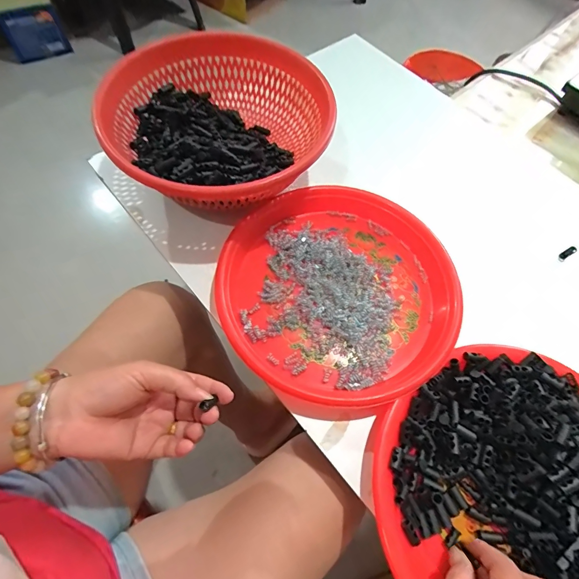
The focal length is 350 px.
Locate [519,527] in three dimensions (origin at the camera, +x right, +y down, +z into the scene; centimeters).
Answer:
(19.0, 19.7, 29.0)

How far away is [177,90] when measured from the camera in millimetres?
459

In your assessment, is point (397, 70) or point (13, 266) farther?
point (13, 266)

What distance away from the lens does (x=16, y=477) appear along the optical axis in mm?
332

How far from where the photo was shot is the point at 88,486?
0.371 metres

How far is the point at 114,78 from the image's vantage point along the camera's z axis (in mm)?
382

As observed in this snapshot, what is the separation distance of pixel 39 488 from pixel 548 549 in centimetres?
45.1

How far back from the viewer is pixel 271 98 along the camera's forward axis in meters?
0.469

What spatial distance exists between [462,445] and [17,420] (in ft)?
1.156

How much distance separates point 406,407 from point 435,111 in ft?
1.634

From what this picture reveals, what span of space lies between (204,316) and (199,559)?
0.295 m

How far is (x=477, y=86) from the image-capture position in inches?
24.69

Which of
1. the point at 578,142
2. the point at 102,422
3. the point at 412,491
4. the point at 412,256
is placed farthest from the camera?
the point at 578,142

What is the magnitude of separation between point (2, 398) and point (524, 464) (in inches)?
16.11

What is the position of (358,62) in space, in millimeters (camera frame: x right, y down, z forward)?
(109, -359, 554)

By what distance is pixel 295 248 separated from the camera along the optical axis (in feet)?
1.334

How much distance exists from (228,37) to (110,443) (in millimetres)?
481

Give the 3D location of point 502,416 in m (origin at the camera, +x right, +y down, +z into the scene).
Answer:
(0.193, 0.116, 0.318)

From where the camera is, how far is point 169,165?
0.358 meters

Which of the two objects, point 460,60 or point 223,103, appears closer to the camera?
point 223,103

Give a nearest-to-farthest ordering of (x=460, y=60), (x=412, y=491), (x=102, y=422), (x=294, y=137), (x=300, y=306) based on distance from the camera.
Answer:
(x=102, y=422), (x=412, y=491), (x=300, y=306), (x=294, y=137), (x=460, y=60)

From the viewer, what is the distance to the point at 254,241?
415 millimetres

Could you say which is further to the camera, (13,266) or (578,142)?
(13,266)
